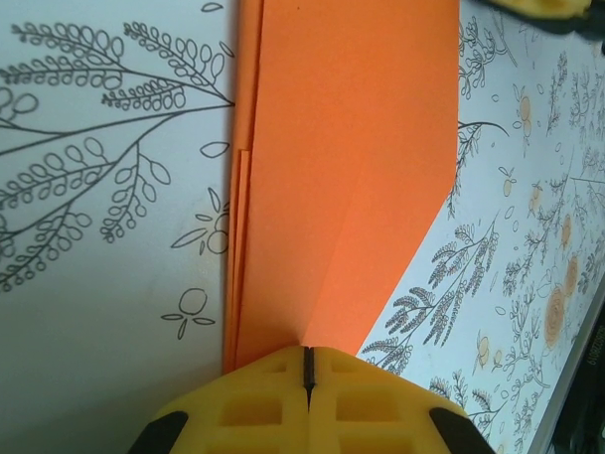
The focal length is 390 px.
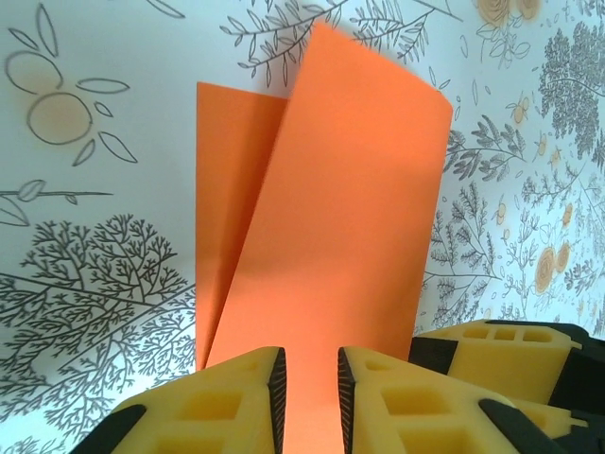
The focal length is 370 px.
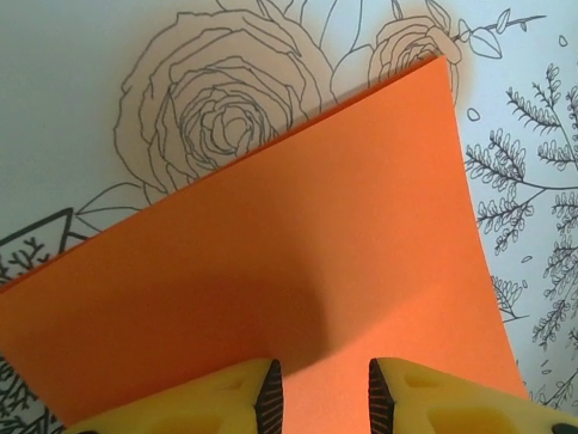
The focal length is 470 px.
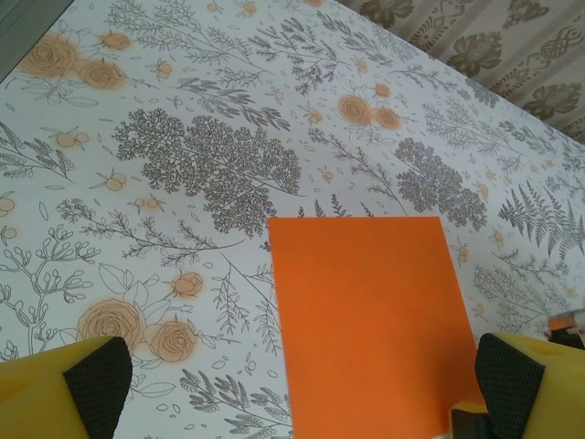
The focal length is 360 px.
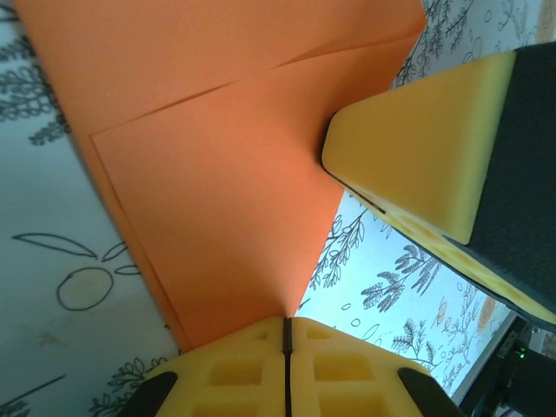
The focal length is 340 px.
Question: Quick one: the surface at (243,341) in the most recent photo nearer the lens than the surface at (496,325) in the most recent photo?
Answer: yes

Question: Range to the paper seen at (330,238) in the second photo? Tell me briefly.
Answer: Close to 5.3 inches.

